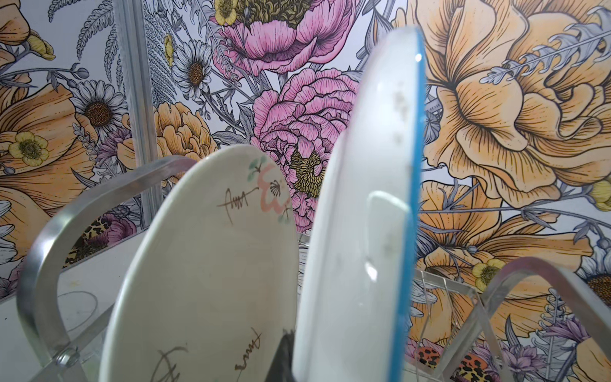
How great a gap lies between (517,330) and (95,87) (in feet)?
3.225

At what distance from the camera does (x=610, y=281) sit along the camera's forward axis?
0.361m

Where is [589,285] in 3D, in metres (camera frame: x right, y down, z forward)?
(0.434, 0.135, 0.373)

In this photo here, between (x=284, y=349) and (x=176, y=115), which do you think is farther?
(x=176, y=115)

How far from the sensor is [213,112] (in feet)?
2.013

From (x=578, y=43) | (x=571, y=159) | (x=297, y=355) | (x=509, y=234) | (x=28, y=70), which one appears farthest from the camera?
(x=28, y=70)

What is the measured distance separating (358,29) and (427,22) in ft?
0.340

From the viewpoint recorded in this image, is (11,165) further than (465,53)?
Yes

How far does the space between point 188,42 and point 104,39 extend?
0.620 ft

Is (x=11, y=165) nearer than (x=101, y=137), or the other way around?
(x=11, y=165)

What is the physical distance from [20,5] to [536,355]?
1.082 m

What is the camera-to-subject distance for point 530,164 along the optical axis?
1.206 feet

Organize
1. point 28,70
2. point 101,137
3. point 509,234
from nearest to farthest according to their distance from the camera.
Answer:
point 509,234
point 28,70
point 101,137

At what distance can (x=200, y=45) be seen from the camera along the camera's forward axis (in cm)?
57.3

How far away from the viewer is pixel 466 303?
469 millimetres

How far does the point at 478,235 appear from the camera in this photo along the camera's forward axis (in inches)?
16.78

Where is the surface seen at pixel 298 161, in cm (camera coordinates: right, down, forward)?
(-1.4, -5.5, 54.7)

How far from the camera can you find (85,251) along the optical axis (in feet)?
2.262

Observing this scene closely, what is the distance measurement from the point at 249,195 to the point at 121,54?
66.2 centimetres

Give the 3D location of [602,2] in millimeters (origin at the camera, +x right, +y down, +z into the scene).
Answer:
(342, -203, 298)

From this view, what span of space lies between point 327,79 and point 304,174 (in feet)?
0.587

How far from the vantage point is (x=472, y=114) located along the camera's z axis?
1.258 feet

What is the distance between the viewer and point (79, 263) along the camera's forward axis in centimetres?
62.0
